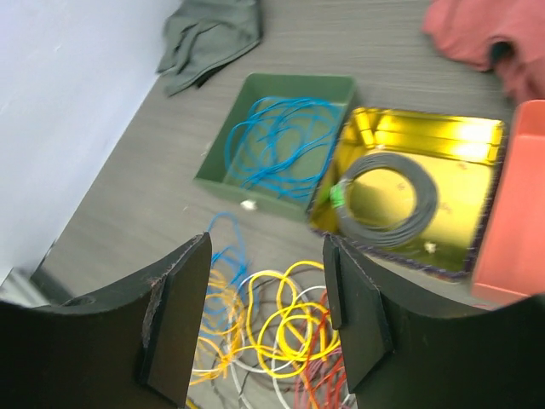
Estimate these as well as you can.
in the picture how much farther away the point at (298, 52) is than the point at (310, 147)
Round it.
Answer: approximately 10 centimetres
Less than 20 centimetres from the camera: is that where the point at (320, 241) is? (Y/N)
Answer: N
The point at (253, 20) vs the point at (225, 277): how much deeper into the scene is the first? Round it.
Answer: approximately 15 centimetres
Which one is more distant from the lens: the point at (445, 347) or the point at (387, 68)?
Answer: the point at (387, 68)
